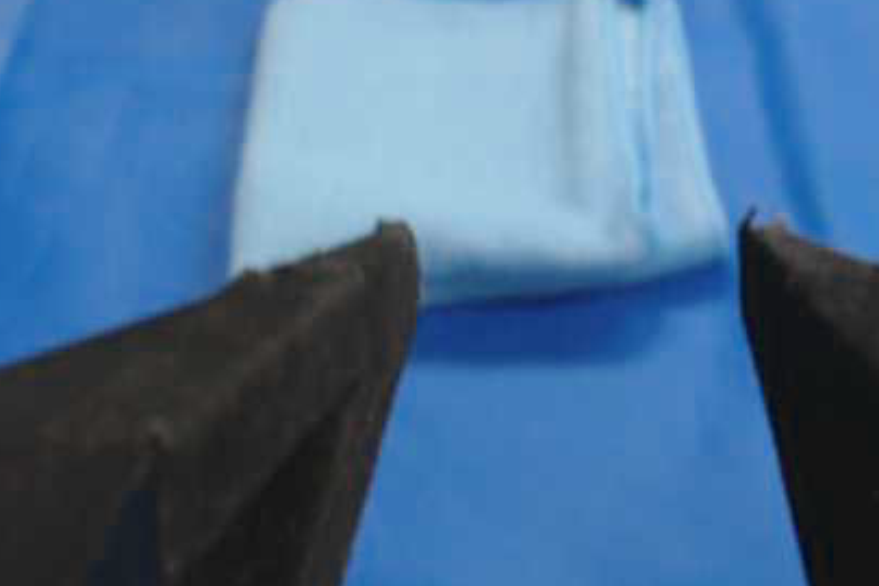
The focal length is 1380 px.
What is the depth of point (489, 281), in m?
0.418
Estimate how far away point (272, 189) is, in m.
0.447
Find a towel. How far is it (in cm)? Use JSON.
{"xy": [465, 137], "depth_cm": 46.0}
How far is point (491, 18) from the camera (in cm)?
50.5
